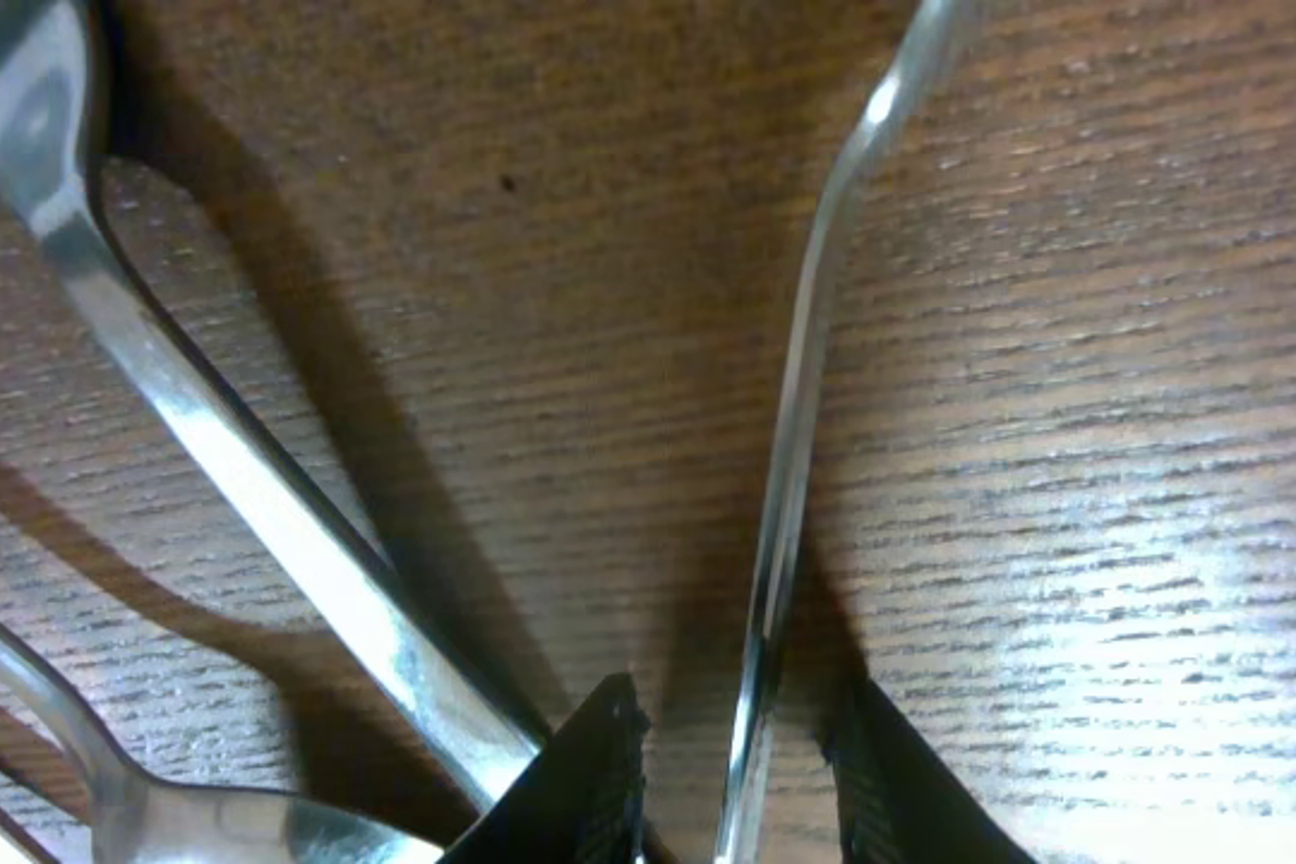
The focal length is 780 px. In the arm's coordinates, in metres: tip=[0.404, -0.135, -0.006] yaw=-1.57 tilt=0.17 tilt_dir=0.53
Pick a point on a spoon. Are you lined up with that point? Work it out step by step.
Spoon: at (166, 819)
Going straight down, the gripper lands at: (732, 698)
Offset right in the image: about -0.079 m
Offset up in the image: about -0.022 m
Image right, in the arm's axes = (cos(yaw), sin(yaw)) = (cos(-1.57), sin(-1.57)) = (0.001, -1.000)
Image up, in the arm's axes = (-sin(yaw), cos(yaw)) = (1.000, 0.001)
Move = offset right * image right + offset up * image up = -0.079 * (0.001, -1.000) + (-0.022) * (1.000, 0.001) = (-0.022, 0.079) m
Goal = tip + move = (0.404, -0.135) + (-0.022, 0.079) = (0.382, -0.056) m
Distance to move = sqrt((-0.022)^2 + 0.079^2) = 0.082 m
Lined up (within 0.02 m)? 0.082 >= 0.02, so no
